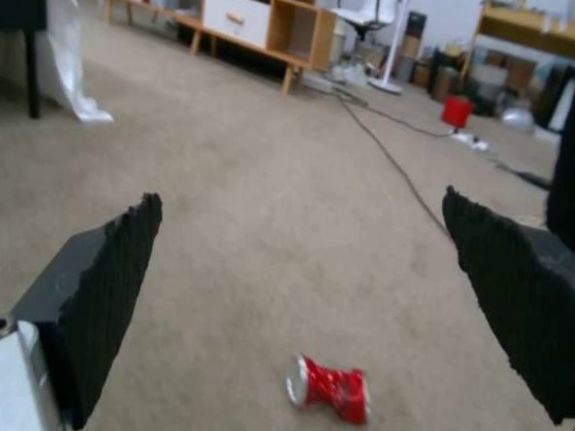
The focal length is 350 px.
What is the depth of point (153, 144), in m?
1.072
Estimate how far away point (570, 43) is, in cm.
332.8
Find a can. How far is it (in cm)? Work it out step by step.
Pixel: (330, 389)
Edges: (287, 379), (368, 400)
Size in pixels = √((368 - 287)² + (400 - 379)²) = 84 px
Real size ≈ 11.4 cm
Depth = focal length · real size / size in pixels = 350 · 11.4 / 84 = 47.5 cm
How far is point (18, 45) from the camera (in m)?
1.083
